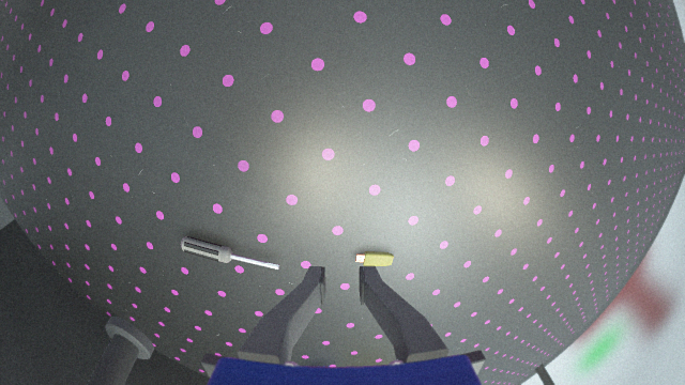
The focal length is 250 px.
**Question:** camera to the plug seen at 375,258 distance pls
Tell me briefly.
**Answer:** Around 20.9 cm.

**Question:** i need the depth for the screwdriver seen at 217,252
Tell me briefly.
**Answer:** It's roughly 18.9 cm from the lens.

**Question:** depth of the spot at pixel 358,135
Tell me briefly.
**Answer:** It's 17.4 cm away.

**Question:** How much greater is the camera distance to the spot at pixel 145,180 than to the spot at pixel 149,83? Tell me briefly.
**Answer:** Depth difference is 3.0 cm.

